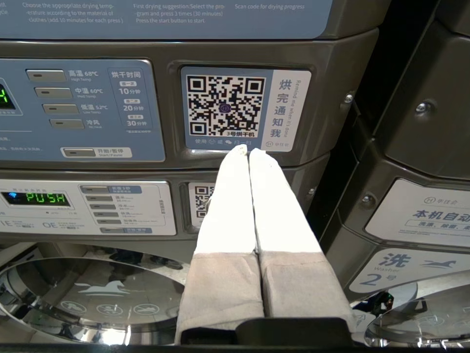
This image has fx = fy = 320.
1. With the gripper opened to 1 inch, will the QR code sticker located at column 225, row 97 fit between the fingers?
No.
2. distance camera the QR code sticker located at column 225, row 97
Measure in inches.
10.1 inches.
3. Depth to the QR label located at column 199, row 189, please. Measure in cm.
About 34.6 centimeters.
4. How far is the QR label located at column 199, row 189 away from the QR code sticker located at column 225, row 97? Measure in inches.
Around 4.7 inches, point to point.
